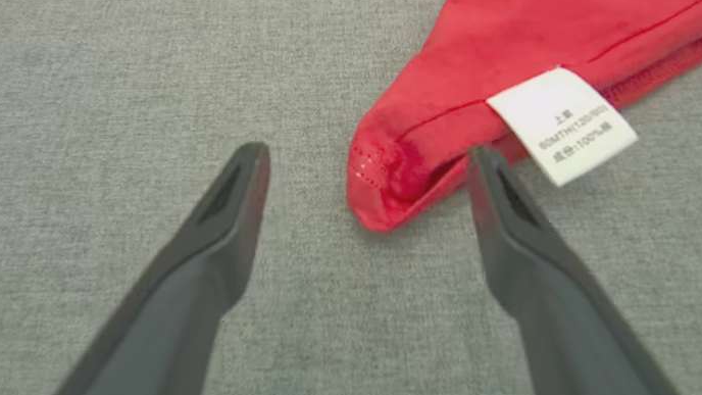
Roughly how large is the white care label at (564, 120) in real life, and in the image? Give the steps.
True size ≈ 3.2 cm
Edges: (531, 78), (599, 165)
Apparent size = √((599 - 531)² + (165 - 78)²) = 110 px
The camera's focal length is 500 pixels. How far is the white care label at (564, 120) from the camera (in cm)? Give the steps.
Distance from the camera = focal length × true size / apparent size = 500 × 3.2 / 110 = 14.5 cm
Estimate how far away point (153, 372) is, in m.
0.063
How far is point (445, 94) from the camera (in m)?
0.149
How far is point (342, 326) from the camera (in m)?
0.133
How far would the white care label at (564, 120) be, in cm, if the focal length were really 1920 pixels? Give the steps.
Distance from the camera = focal length × true size / apparent size = 1920 × 3.2 / 110 = 55.9 cm
